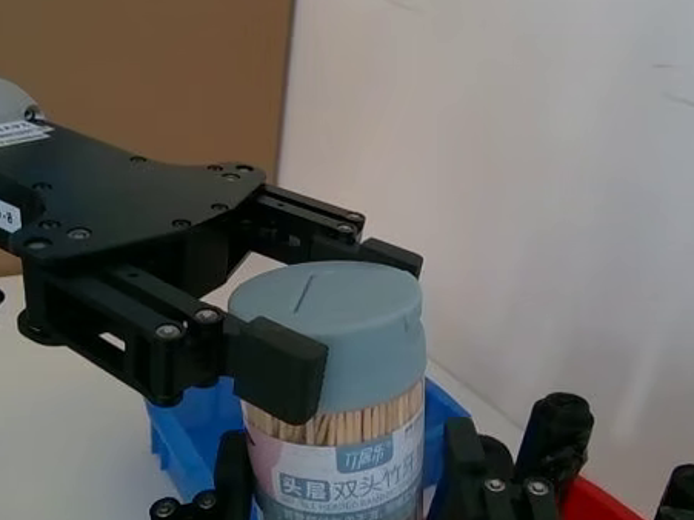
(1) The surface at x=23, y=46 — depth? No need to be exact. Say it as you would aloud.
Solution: Twenty-seven inches.
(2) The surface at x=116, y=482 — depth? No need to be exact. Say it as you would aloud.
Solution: Nineteen inches.
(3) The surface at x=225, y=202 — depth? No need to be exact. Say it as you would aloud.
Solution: Seven inches.
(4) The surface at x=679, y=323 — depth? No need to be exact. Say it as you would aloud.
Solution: Twenty inches.
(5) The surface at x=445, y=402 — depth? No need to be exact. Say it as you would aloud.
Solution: Twenty-one inches.
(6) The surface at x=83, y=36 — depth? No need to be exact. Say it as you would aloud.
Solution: Twenty-eight inches.
